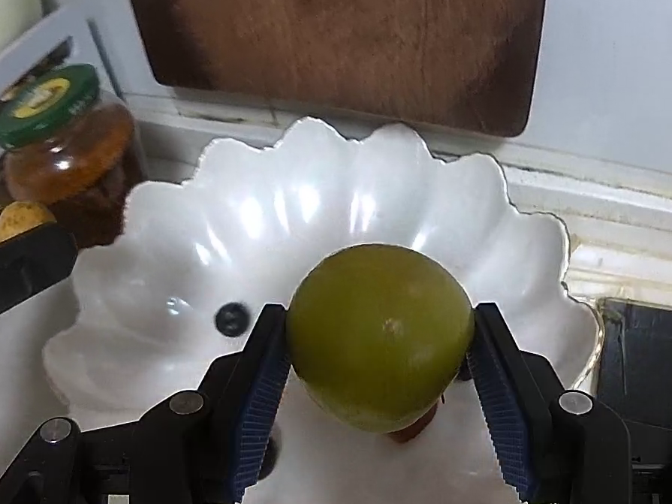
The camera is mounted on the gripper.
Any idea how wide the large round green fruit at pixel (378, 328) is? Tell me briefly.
About 4.2 cm.

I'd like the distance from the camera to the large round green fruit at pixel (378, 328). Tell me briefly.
Roughly 9.7 cm.

